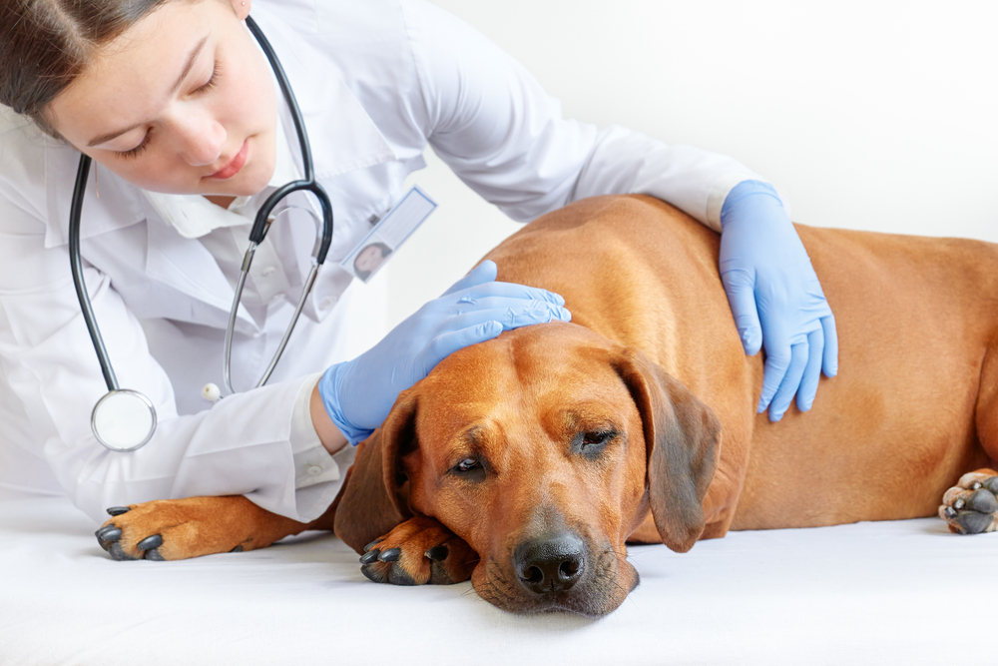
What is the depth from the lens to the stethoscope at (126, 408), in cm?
160.3
